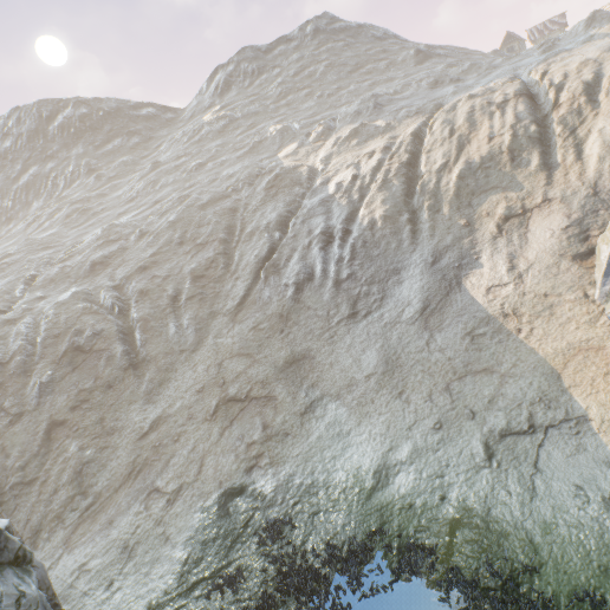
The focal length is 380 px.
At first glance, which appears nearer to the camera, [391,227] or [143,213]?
[391,227]

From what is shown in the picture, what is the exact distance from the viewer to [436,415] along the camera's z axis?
14516mm

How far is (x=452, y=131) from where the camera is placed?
98.4 ft

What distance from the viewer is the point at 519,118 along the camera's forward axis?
25.9 metres

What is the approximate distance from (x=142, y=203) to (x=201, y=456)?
44.9 m

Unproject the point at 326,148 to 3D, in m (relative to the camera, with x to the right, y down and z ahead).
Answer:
(2.68, -18.76, 44.24)

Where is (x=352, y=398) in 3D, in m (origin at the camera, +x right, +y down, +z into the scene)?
(2.23, 4.25, 17.36)

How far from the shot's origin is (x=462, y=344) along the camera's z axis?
1662 cm

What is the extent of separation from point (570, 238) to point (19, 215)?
94.2 meters

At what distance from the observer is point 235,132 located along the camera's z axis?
222 ft

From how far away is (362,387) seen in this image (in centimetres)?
1765

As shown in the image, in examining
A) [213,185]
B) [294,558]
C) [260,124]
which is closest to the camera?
[294,558]

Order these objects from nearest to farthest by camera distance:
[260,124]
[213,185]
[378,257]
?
1. [378,257]
2. [213,185]
3. [260,124]

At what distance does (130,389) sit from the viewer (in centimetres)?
2357

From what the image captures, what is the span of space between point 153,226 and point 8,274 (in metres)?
16.2

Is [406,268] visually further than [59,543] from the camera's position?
Yes

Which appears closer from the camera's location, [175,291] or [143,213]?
[175,291]

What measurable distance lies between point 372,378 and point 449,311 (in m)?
5.17

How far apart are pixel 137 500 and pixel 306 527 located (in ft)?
27.5

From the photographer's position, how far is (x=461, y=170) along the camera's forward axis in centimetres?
2526

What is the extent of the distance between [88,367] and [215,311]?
28.0 ft

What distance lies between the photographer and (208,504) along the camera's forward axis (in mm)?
15469

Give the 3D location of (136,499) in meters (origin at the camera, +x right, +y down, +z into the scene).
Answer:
(-7.17, 8.31, 17.21)
